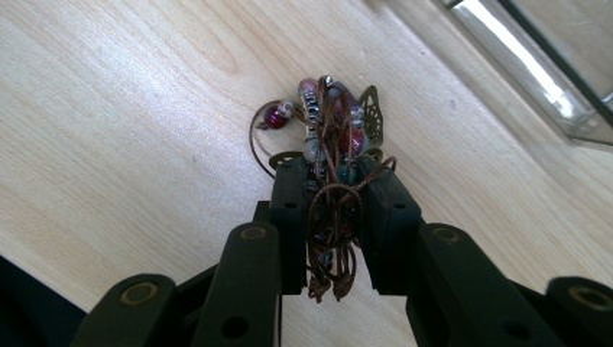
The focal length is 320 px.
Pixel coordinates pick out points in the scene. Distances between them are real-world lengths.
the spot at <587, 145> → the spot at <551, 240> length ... 43mm
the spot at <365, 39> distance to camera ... 121mm
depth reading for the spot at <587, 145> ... 130mm
